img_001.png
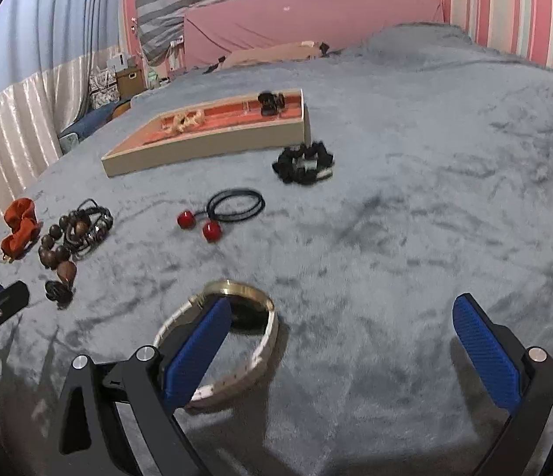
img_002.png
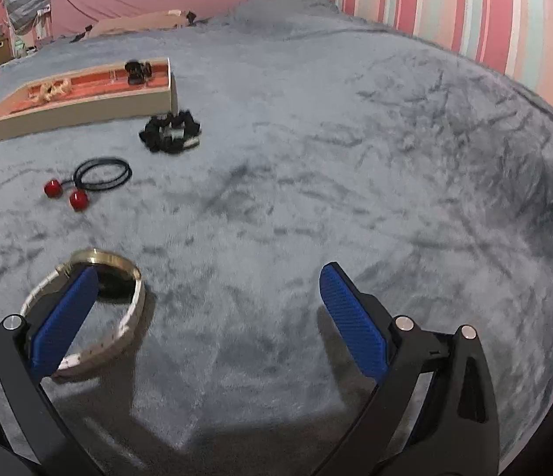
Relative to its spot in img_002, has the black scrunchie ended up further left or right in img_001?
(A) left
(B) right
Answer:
B
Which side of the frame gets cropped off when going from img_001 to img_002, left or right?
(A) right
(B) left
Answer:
B
